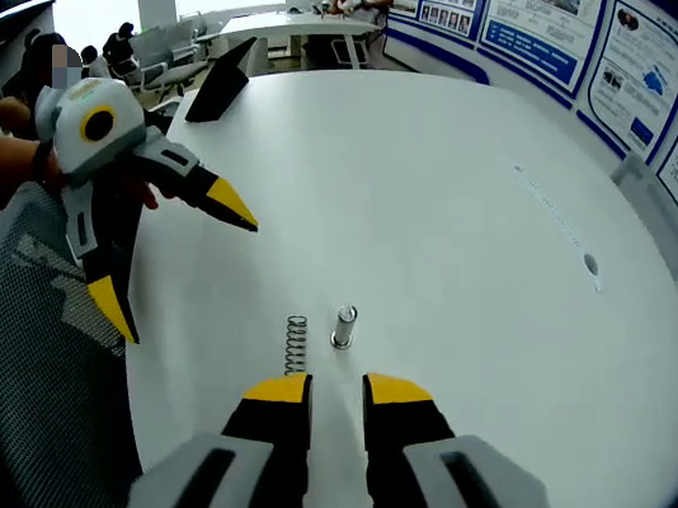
Operator: What depth would a depth sensor at the camera report for pixel (142, 368)? Measure in cm. Tell me briefly.
Robot: Pixel (142, 368) has a depth from the camera of 17.0 cm.
Operator: What depth would a depth sensor at the camera report for pixel (219, 112)? Measure in cm. Tell me briefly.
Robot: Pixel (219, 112) has a depth from the camera of 39.7 cm.
Operator: What depth would a depth sensor at the camera report for pixel (505, 153)? Measure in cm. Tell me briefly.
Robot: Pixel (505, 153) has a depth from the camera of 41.6 cm.
Operator: What depth would a depth sensor at the camera report for pixel (565, 187)? Measure in cm. Tell me briefly.
Robot: Pixel (565, 187) has a depth from the camera of 38.8 cm.
Operator: What depth would a depth sensor at the camera report for pixel (372, 116)? Measure in cm. Tell me briefly.
Robot: Pixel (372, 116) has a depth from the camera of 42.5 cm.
Operator: What depth would a depth sensor at the camera report for pixel (205, 362)? Measure in cm. Tell me briefly.
Robot: Pixel (205, 362) has a depth from the camera of 18.4 cm.
